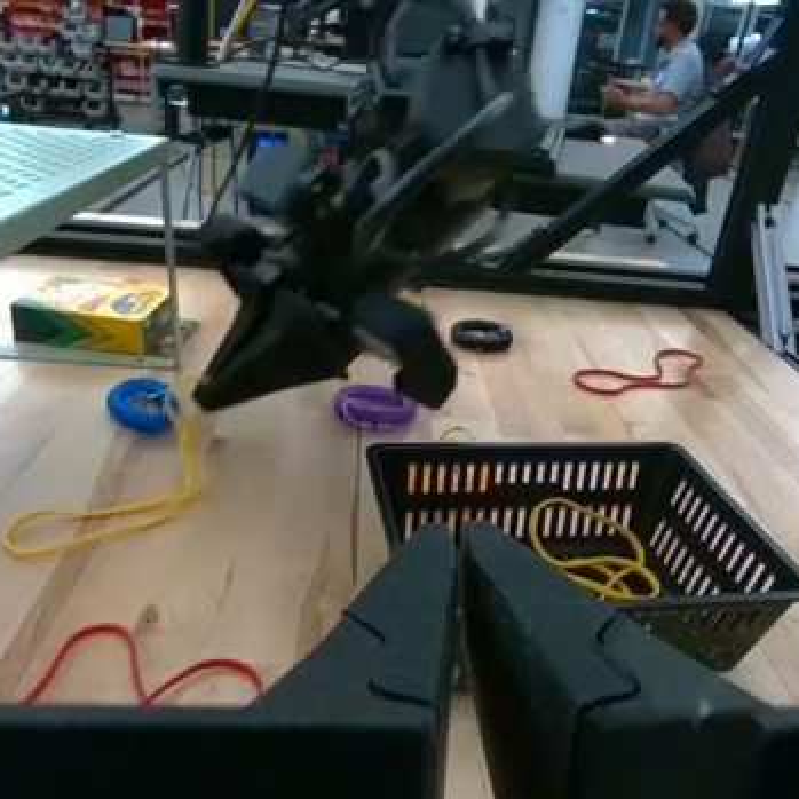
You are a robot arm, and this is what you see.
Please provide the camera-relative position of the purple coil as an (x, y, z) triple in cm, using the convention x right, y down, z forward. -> (-1.2, -0.7, 47.8)
